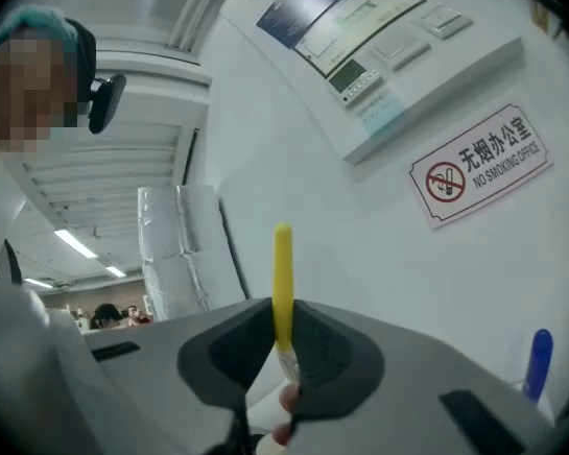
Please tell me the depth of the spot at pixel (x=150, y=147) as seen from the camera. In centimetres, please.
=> 121 cm
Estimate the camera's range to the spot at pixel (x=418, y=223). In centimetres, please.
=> 22 cm
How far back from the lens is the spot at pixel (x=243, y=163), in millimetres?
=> 584 mm
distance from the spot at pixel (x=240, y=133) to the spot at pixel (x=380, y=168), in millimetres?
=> 572 mm
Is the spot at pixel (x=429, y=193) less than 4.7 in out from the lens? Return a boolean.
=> False
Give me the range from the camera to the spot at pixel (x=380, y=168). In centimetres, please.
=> 25 cm
